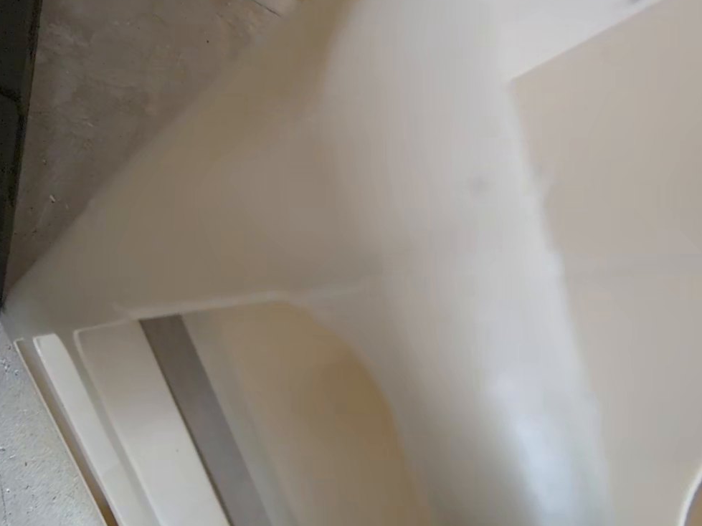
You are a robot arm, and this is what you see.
How much distance separates the camera from pixel (176,24)? In centimeters, please. No need to be exact. -> Close to 34 centimetres.
How far back from the lens is pixel (114,122)? In centimeters, please. No need to be exact. -> Around 30 centimetres.
How far apart are pixel (49,498) and pixel (40,149) in real space, point to point? In centimeters, please. No need to be exact. -> approx 18 centimetres
Estimate the camera's range to pixel (40,149). In centimeters, please. No need to be exact. -> Roughly 27 centimetres from the viewpoint.
Let me know the depth of pixel (105,50). In centimeters, please. No need to be exact. -> 30 centimetres, roughly.
am i right that pixel (49,498) is further from camera than pixel (76,18)
Write 1 for yes and 0 for no. -> 0
What's the range from the camera to pixel (142,101)? In centimeters, please. No need to be exact. -> Estimated at 31 centimetres.
